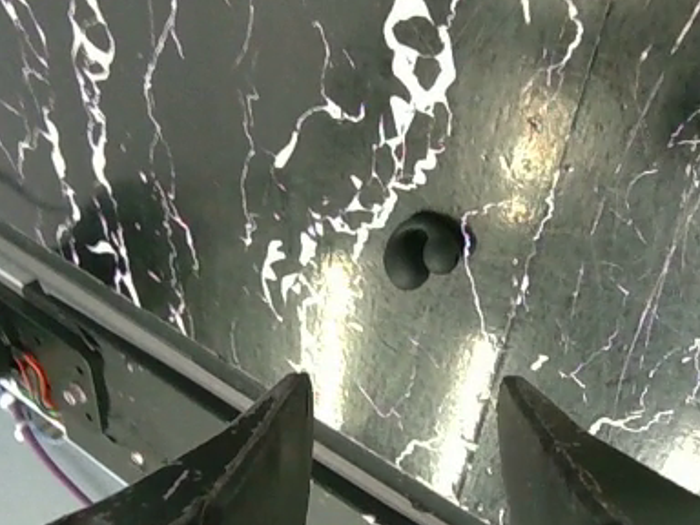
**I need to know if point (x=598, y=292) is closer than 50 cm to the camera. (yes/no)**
Yes

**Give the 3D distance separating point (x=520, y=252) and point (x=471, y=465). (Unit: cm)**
10.1

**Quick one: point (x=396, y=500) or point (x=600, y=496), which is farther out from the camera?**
point (x=396, y=500)

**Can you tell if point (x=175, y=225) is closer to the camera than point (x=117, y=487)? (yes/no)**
Yes

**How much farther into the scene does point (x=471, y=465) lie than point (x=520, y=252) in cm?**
5.6

